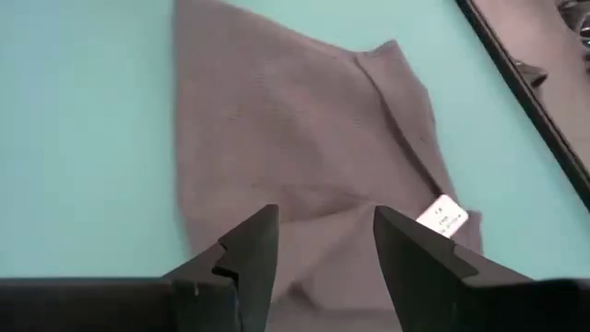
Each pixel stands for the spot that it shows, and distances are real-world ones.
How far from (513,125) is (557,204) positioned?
12.5 centimetres

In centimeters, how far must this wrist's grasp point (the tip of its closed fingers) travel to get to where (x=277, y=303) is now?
19.1

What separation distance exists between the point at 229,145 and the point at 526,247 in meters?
0.37

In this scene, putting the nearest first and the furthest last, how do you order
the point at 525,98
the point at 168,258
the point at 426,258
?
the point at 426,258 < the point at 168,258 < the point at 525,98

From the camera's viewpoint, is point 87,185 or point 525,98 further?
point 525,98

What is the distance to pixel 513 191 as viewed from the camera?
0.39 m

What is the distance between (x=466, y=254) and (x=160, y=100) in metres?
0.34

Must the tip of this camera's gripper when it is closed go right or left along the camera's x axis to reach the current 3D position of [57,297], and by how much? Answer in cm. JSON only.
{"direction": "left", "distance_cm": 3.8}

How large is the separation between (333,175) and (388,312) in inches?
5.76

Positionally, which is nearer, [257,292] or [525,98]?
[257,292]

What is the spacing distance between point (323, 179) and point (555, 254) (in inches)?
11.94

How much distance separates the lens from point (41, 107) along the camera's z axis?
0.30 m

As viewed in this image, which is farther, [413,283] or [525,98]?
[525,98]

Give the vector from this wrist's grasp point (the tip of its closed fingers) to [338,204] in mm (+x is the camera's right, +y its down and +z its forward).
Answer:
(36, 21, 209)

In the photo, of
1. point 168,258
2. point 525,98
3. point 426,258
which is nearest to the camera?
point 426,258

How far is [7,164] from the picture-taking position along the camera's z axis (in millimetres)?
271

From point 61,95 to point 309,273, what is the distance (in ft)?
1.02

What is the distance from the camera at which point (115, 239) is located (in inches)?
10.37

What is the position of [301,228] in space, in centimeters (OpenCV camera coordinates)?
(0.7, 6.1, 29.8)

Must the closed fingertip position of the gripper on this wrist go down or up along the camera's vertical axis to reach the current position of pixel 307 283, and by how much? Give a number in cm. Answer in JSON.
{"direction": "down", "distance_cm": 9.1}

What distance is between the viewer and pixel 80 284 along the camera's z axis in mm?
35

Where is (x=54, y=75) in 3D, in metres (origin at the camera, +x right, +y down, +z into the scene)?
(-0.257, -0.098, 0.315)

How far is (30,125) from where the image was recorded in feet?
0.95

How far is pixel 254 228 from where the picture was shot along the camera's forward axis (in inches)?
3.26

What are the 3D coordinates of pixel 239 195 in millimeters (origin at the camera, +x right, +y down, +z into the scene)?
(-56, 29, 302)

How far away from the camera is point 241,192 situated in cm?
30.5

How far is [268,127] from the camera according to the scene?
33.6 cm
